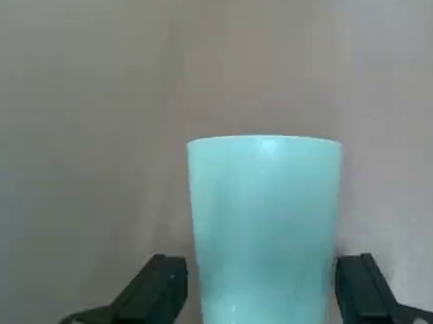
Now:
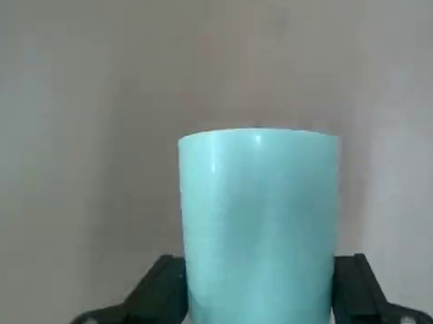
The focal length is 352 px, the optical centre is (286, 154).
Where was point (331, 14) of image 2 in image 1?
[380, 235]
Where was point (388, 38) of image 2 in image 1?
out of view
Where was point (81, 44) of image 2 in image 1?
out of view
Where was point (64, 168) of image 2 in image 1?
out of view
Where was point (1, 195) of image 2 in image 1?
out of view
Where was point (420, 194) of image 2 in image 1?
out of view
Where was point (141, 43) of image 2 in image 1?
[54, 271]
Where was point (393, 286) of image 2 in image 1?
out of view
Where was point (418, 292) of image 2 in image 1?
out of view
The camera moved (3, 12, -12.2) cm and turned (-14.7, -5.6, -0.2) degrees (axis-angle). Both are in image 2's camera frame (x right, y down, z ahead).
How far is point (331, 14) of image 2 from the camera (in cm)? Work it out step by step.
Same point in image 1: (380, 235)
Lens distortion: small
Corrected for the turn = (380, 235) rotated by (14.7, 5.6, 0.2) degrees = (415, 145)
Parallax in y = 145 − 14 = 131 px
Pixels from centre = 145 − 154 = -9 px
Depth = (focal length × move down − pixels from centre × move ahead) / parallax = (352 × 12 − (-9) × (-12.2)) / 131 = (4224 − 109.8) / 131 = 4114.2 / 131 = 31.4 cm
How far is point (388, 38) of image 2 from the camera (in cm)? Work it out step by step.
Same point in image 1: out of view, so can't triangulate
Depth ≈ 30.5 cm
